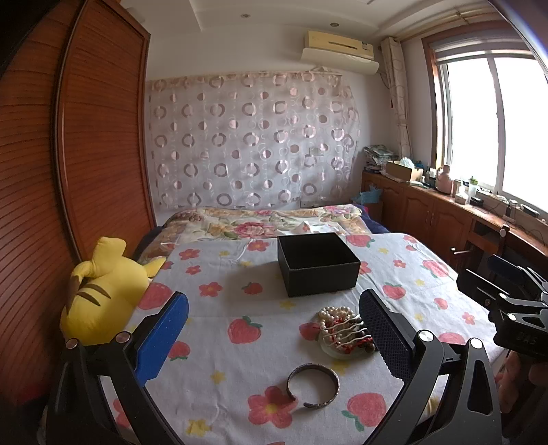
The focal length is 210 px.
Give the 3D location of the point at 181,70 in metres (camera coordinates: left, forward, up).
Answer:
(0.985, 1.582, 1.739)

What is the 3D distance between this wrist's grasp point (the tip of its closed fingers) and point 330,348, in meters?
0.17

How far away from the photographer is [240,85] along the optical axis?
1.75m

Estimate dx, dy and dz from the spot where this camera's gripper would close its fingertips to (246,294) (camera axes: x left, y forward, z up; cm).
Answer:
(4.7, 22.5, -7.3)

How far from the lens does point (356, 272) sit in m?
0.34

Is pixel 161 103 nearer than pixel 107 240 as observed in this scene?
No

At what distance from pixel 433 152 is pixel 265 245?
2.06 metres

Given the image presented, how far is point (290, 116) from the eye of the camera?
1948 mm

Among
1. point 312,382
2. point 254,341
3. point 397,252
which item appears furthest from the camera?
point 397,252

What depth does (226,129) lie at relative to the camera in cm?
193.6

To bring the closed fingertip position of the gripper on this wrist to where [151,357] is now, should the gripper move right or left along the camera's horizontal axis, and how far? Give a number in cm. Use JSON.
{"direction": "left", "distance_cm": 4.9}

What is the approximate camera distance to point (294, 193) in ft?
7.55

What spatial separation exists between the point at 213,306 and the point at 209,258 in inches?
6.27

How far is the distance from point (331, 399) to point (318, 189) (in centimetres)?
226.8

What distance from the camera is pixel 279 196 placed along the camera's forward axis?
2.30m

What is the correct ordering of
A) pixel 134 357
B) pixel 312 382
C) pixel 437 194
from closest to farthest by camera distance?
1. pixel 134 357
2. pixel 312 382
3. pixel 437 194

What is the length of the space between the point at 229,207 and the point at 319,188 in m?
1.02

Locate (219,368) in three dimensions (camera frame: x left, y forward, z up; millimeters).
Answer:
(68, 219, -170)

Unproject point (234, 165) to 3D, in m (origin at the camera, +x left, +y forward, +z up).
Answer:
(0.412, 2.096, 0.704)

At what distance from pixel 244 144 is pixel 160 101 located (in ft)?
3.56

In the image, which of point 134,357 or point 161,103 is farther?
point 161,103

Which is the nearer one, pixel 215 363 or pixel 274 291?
pixel 215 363

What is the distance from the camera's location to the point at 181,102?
1734mm

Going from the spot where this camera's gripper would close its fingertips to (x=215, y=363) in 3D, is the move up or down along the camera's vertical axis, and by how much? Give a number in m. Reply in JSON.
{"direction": "down", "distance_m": 0.133}

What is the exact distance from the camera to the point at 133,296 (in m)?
0.54

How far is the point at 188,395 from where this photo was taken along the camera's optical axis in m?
0.18

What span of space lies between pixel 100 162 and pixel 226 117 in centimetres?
151.1
